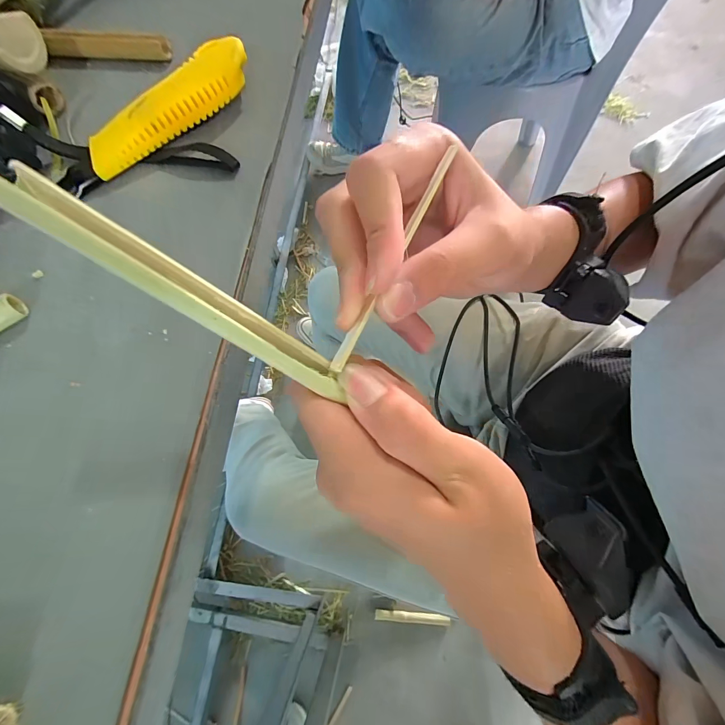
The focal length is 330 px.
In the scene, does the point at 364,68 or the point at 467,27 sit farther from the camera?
the point at 364,68

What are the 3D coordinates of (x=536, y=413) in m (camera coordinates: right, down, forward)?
(0.190, 0.055, 0.364)

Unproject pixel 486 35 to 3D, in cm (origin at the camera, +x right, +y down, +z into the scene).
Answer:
(21.2, -56.2, 57.2)

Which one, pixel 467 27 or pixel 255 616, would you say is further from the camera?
pixel 255 616

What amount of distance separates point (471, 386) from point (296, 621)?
76.2 centimetres

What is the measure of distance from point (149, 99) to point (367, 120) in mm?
1054

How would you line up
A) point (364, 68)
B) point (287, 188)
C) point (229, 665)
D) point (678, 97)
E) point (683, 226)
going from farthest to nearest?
point (678, 97) > point (287, 188) > point (364, 68) > point (229, 665) > point (683, 226)

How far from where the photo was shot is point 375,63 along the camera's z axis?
87.8 centimetres

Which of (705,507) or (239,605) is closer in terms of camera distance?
(705,507)

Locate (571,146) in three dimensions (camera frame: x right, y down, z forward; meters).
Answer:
(0.533, -0.552, 0.853)

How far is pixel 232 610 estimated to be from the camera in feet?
2.683

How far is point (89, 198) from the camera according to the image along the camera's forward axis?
0.677 feet

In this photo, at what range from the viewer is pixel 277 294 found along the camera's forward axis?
42.39 inches

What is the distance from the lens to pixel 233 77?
0.210 meters

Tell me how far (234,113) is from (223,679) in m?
1.108

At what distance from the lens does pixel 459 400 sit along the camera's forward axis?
0.474 m

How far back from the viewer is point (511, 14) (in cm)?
56.7

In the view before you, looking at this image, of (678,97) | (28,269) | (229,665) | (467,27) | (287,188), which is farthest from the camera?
(678,97)

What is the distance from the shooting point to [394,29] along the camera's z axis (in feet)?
1.866

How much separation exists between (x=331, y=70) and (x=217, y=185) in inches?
62.62

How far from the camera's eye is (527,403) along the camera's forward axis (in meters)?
0.386

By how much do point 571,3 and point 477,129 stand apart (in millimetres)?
256

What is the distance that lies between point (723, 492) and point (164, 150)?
39.6 centimetres
